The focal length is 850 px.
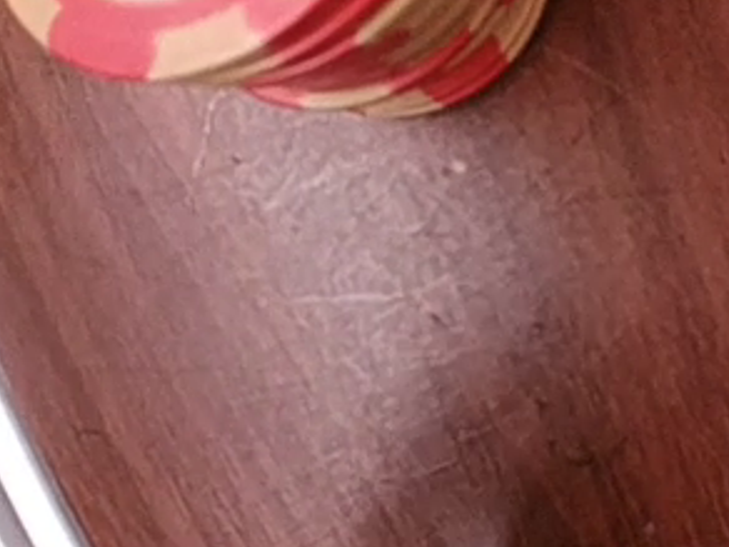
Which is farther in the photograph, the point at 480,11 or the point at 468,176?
the point at 468,176

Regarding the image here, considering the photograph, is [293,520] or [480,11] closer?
[480,11]

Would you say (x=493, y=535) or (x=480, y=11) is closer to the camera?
(x=480, y=11)

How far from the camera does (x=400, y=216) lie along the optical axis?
12.0cm

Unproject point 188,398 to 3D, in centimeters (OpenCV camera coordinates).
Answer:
(-2.9, 1.9, 13.4)

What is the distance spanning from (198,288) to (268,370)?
0.017 meters

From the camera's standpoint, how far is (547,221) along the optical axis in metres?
0.113

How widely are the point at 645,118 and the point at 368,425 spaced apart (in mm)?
59

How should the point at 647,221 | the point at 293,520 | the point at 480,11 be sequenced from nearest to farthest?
the point at 480,11
the point at 647,221
the point at 293,520

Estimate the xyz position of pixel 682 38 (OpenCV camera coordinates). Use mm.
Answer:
(41, -32, 105)

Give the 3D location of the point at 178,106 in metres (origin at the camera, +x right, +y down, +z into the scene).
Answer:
(-0.029, -0.026, 0.129)

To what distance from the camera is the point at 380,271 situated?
0.398 ft

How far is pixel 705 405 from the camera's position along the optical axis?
10.9 centimetres

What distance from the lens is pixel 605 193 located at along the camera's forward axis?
11.1cm

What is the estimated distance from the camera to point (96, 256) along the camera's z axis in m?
0.136

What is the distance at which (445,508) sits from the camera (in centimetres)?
12.3

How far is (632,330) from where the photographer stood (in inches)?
4.39

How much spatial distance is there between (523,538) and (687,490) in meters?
0.026

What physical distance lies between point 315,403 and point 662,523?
2.15 inches

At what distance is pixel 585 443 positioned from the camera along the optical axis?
11.5 cm

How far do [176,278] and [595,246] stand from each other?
6.4 cm

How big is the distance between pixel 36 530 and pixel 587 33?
5.03 inches

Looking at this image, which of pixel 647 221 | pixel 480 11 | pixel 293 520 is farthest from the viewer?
pixel 293 520
